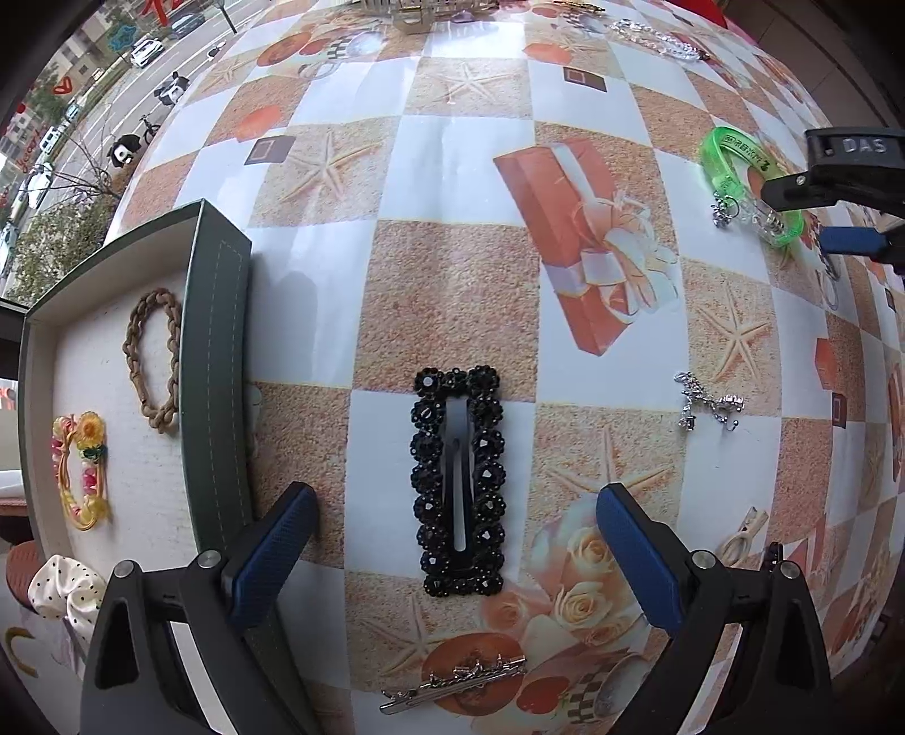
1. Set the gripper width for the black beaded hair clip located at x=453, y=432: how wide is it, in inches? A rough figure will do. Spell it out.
one inch
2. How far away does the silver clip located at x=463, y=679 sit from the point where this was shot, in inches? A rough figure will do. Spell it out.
four inches
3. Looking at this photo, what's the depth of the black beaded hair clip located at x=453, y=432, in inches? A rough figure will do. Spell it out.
four inches
